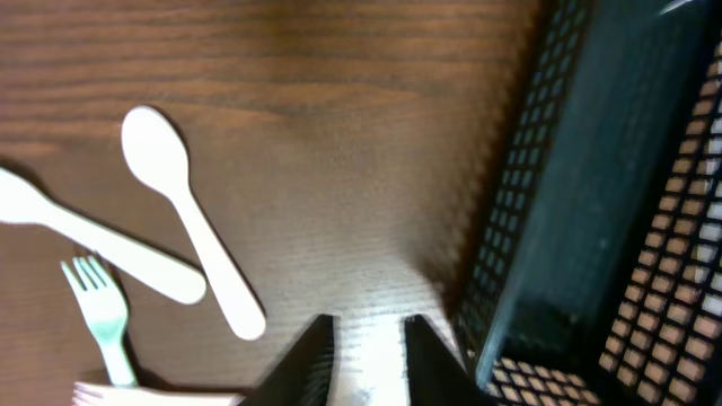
1. To centre the white handle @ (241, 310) by trimming the frame, which side should I trim, right or left?
Right.
2. To slip past the white handle without contact, should the gripper travel along the right or left part of the frame?
Right.
